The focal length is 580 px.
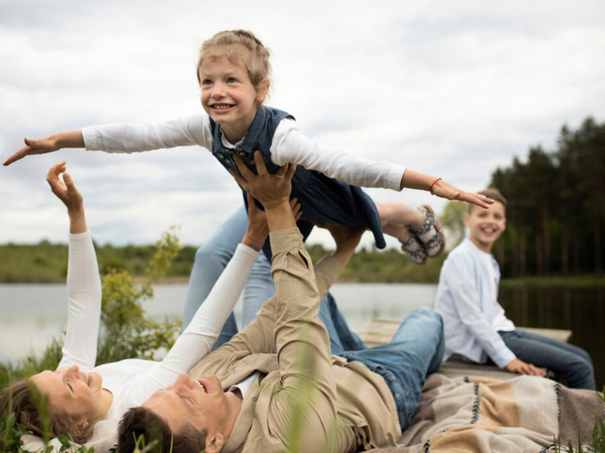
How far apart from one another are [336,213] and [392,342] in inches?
33.3

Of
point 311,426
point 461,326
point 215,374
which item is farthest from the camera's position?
point 461,326

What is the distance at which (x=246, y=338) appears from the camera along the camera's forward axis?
2.74m

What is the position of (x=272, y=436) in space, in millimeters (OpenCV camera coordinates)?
(-107, 740, 2055)

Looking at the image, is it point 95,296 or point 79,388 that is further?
point 95,296

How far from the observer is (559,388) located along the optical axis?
9.77 feet

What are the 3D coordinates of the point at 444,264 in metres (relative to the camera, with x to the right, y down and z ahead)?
(1.03, 0.28, 4.25)

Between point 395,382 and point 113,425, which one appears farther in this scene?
point 395,382

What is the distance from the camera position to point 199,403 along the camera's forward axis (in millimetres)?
2092

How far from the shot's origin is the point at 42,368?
368 cm

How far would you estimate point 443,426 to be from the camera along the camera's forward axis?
2.62 metres

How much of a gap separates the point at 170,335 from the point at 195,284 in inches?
39.6

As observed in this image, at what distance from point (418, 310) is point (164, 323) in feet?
6.13

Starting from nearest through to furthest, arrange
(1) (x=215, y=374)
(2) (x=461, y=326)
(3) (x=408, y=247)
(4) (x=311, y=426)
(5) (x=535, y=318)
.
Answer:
(4) (x=311, y=426)
(1) (x=215, y=374)
(3) (x=408, y=247)
(2) (x=461, y=326)
(5) (x=535, y=318)

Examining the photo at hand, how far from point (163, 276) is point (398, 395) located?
254 centimetres

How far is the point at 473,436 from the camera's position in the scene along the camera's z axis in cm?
221

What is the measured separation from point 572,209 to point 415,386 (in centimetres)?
2344

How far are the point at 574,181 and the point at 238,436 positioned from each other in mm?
24391

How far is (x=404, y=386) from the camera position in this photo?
9.11 feet

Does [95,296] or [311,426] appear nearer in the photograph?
[311,426]

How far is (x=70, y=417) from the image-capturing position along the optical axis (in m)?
2.19

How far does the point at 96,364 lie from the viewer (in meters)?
4.00

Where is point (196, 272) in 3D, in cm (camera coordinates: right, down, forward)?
(-61, 27, 337)
